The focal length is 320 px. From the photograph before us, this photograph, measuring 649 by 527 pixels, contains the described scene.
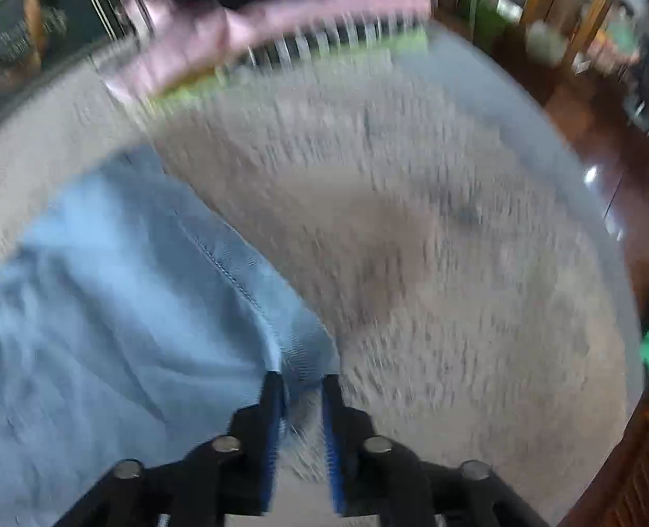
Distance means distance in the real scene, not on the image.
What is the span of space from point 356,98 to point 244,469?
0.825 ft

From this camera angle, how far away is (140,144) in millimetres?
220

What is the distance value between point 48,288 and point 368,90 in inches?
11.30

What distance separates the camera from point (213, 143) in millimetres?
216

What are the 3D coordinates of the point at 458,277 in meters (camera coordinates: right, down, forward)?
(0.080, 0.006, 0.182)

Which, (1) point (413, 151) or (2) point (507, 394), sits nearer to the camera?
(2) point (507, 394)

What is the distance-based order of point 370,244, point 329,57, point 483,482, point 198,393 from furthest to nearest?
point 329,57 > point 370,244 > point 198,393 > point 483,482

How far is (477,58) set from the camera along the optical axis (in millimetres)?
273

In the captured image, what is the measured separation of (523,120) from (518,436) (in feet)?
0.870

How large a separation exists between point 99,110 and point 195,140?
14.9 centimetres

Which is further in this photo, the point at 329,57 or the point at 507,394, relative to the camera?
the point at 329,57

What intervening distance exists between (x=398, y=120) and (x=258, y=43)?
0.413ft

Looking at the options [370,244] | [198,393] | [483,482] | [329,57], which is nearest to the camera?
[483,482]

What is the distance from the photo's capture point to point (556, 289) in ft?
0.605

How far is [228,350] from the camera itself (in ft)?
0.521

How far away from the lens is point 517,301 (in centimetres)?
17.9

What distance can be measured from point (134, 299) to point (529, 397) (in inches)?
9.88

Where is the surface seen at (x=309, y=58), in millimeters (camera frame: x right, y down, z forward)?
(-9, -183, 244)

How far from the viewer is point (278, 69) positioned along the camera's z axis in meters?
0.241

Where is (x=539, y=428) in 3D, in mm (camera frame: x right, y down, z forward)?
(141, 98, 152)

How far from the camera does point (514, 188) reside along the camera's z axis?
208 mm

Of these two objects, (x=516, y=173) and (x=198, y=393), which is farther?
(x=516, y=173)

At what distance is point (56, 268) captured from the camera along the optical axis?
0.568 ft
